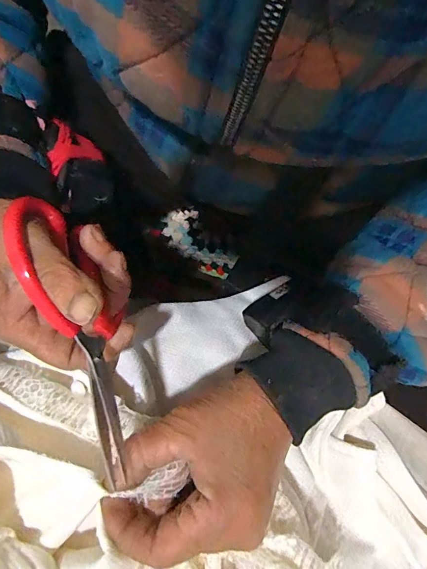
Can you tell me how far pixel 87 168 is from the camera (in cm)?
25.8

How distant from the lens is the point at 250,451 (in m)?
0.191

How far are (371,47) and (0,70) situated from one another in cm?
21.6

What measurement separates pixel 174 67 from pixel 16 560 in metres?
0.239

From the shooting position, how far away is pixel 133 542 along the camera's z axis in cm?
18.3

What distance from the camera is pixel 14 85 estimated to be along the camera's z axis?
23.5 cm

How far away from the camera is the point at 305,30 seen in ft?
0.435

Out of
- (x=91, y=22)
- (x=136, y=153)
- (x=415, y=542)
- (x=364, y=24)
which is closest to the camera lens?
(x=364, y=24)

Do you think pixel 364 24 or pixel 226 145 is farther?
pixel 226 145

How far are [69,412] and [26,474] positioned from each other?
40 millimetres

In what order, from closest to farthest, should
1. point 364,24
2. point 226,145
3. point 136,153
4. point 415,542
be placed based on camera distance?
point 364,24 → point 226,145 → point 415,542 → point 136,153

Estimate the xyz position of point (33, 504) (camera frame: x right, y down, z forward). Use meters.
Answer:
(-0.097, 0.118, 0.208)

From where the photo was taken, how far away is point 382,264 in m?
0.238

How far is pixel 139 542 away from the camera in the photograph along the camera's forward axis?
0.597 ft

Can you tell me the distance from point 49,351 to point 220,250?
0.288 meters

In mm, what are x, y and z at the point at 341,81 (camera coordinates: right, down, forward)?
(50, -80, 149)

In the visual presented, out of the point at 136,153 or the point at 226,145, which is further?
the point at 136,153

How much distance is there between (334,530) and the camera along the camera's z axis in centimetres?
26.5

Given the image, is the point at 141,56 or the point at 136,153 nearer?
the point at 141,56

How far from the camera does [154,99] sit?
190 mm

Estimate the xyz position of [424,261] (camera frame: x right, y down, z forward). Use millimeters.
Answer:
(128, -14, 236)

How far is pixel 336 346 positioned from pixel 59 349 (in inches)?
6.05

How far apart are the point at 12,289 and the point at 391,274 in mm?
212
